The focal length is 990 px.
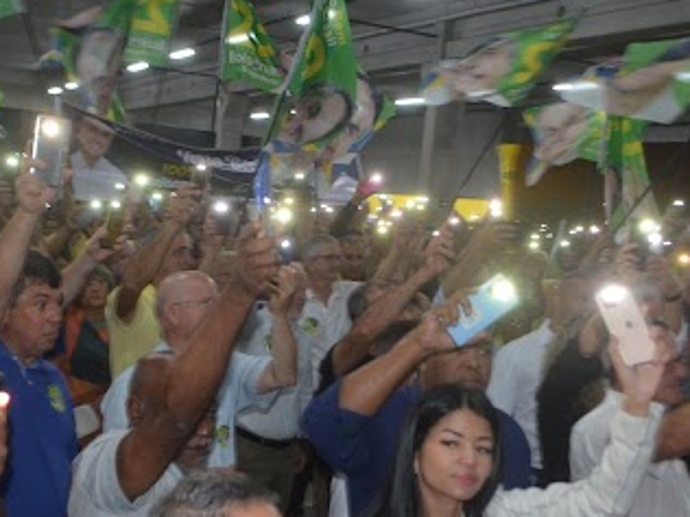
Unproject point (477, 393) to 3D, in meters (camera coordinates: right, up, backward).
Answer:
(0.38, -0.39, -2.83)

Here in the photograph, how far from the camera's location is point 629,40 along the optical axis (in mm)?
15600

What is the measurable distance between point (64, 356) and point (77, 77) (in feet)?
6.70

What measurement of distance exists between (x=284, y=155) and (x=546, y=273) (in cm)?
411

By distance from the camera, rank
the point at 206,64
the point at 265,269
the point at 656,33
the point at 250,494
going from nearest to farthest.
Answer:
the point at 250,494 → the point at 265,269 → the point at 656,33 → the point at 206,64

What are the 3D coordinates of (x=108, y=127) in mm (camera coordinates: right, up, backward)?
(-1331, 731, -5561)

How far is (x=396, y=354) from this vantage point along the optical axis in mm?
2864

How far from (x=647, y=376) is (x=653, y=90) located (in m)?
3.47

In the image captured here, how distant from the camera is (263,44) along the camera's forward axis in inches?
297

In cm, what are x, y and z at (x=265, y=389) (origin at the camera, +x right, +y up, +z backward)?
(-34, -56, -416)

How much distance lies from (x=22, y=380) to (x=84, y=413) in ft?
4.34

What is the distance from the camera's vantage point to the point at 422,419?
2.77m

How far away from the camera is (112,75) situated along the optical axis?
645cm

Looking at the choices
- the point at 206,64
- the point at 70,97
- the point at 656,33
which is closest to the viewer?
the point at 70,97

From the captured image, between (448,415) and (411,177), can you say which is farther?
(411,177)

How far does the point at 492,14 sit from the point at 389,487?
52.8 feet

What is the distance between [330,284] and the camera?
280 inches

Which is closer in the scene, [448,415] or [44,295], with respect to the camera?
[448,415]

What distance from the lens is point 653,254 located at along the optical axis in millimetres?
5523

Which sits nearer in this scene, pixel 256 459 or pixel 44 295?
pixel 44 295

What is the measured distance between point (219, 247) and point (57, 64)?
1.74m

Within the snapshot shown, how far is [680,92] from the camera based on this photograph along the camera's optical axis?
5772 millimetres

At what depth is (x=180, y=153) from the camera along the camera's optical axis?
6352mm
